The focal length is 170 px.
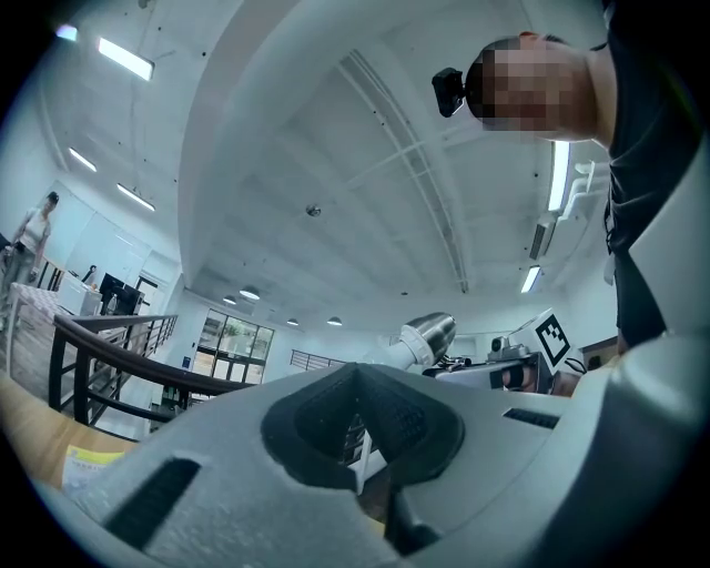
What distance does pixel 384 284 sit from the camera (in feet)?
18.848

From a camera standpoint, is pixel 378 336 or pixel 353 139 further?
pixel 378 336

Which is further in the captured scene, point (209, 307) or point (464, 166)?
point (209, 307)

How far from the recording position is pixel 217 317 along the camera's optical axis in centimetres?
647.6

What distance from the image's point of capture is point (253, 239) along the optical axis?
14.217 feet

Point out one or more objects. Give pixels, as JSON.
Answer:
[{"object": "shade", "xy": [427, 333]}]

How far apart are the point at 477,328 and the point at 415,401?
592.3 cm

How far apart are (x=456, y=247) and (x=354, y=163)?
2.529 metres

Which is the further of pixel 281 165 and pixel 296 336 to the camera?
pixel 296 336

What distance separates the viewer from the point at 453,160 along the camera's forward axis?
6.029ft

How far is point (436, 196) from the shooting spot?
235.6 centimetres

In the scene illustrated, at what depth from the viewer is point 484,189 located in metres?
2.072

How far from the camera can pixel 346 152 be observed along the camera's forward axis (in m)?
2.121

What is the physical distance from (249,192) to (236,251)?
8.992 ft

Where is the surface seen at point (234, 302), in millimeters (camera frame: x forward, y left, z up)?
(5848, 4839, -828)

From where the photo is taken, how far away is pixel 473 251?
3.380 meters

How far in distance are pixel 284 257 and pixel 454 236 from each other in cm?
465.3

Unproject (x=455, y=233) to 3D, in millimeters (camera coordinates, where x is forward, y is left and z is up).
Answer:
(2791, -1864, 901)
